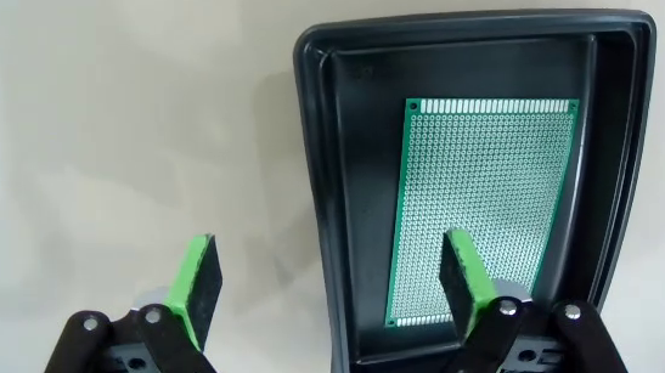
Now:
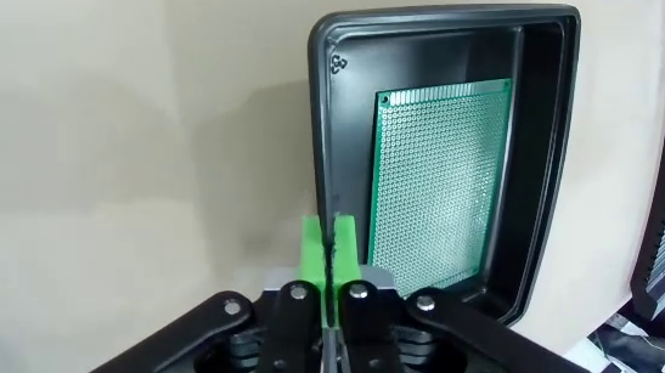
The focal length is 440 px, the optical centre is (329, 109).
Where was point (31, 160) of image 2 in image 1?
[5, 155]
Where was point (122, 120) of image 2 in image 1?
[69, 134]
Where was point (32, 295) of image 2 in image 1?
[12, 261]
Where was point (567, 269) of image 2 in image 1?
hidden
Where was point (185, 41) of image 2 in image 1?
[117, 67]
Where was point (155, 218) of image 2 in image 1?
[101, 222]
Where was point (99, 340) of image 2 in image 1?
[64, 310]
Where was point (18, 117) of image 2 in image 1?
out of view
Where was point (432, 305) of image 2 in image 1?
on the gripper
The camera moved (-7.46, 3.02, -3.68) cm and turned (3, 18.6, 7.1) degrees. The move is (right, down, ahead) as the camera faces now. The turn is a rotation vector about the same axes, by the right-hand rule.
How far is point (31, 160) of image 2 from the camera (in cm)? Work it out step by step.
In image 1: (5, 155)
Lens distortion: too large to triangulate
Depth ≈ 14.4 cm
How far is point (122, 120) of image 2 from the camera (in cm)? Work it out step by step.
In image 1: (69, 134)
Lens distortion: too large to triangulate
Depth ≈ 15.7 cm
